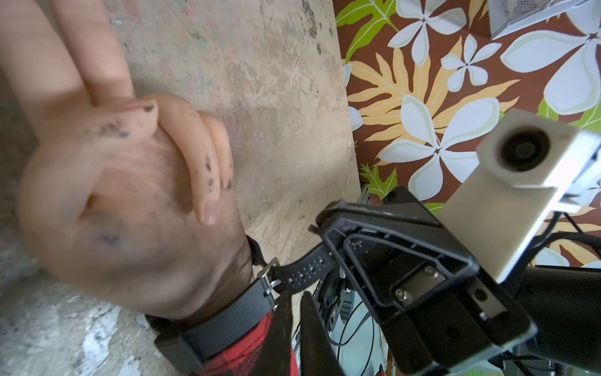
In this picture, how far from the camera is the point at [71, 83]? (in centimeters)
About 7.9 centimeters
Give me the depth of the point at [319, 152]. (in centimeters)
About 36.2 centimeters
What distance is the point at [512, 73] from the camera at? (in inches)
About 16.7 inches
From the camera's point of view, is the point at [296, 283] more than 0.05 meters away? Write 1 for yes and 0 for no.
1
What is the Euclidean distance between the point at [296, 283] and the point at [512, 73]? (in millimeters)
About 589 millimeters
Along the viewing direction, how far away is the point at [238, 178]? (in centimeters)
About 19.9 centimeters
